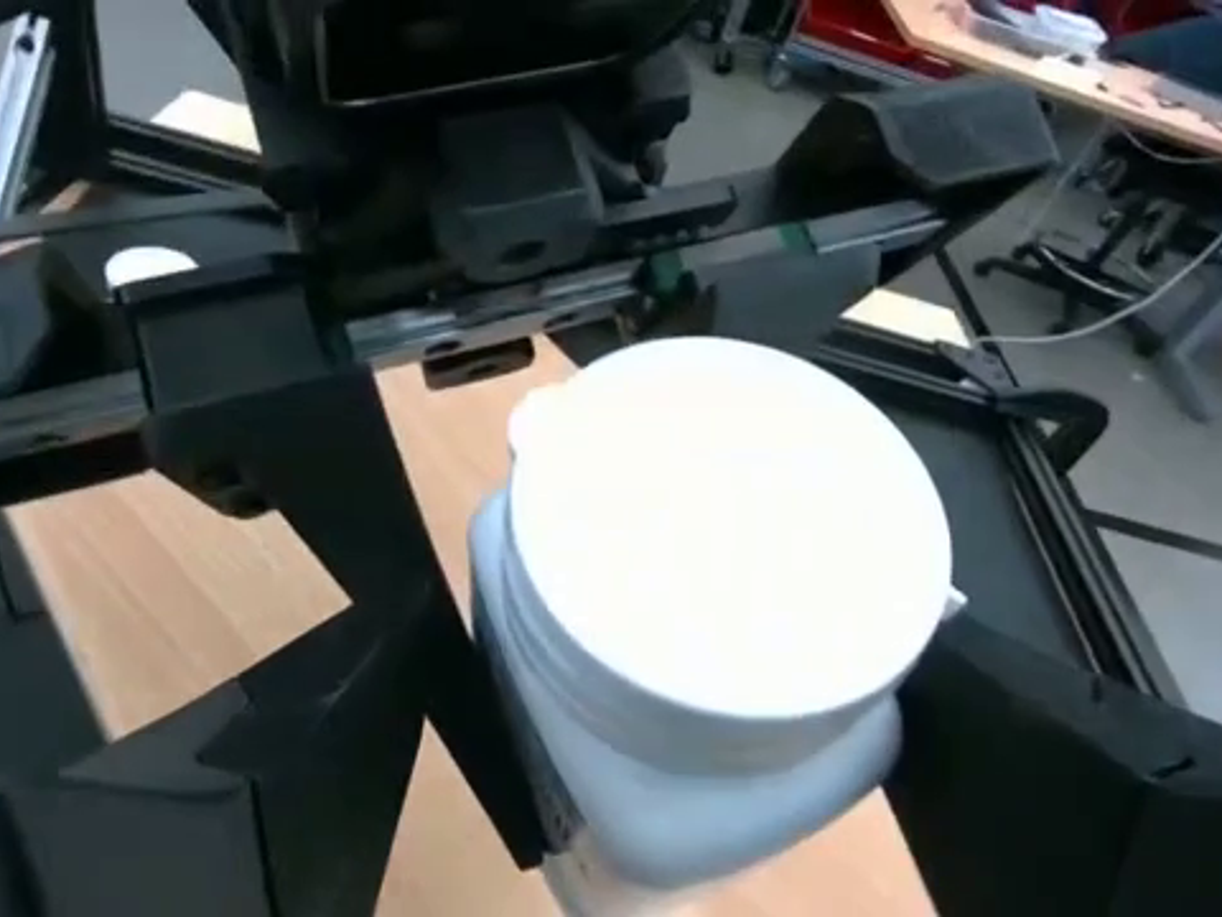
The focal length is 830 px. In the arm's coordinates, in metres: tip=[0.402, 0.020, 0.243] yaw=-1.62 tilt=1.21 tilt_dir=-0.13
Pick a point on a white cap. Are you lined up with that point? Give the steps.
White cap: pixel (726, 546)
Going straight down, the gripper lands at: (630, 603)
Offset right in the image ≈ -0.003 m
Offset up in the image ≈ -0.020 m (measured in the arm's xy plane; from this camera angle, the point appears above the landing spot)
Image right, in the arm's axes = (cos(yaw), sin(yaw)) = (cos(-1.62), sin(-1.62)) = (-0.049, -0.999)
Image up, in the arm's axes = (-sin(yaw), cos(yaw)) = (0.999, -0.049)
Move = offset right × image right + offset up × image up = -0.003 × (-0.049, -0.999) + (-0.020) × (0.999, -0.049) = (-0.020, 0.004) m
New position = tip + move = (0.402, 0.020) + (-0.020, 0.004) = (0.382, 0.024) m
Distance to move = √((-0.020)² + 0.004²) = 0.02040 m
Lined up (within 0.02 m)? 0.02040 ≥ 0.02, so no
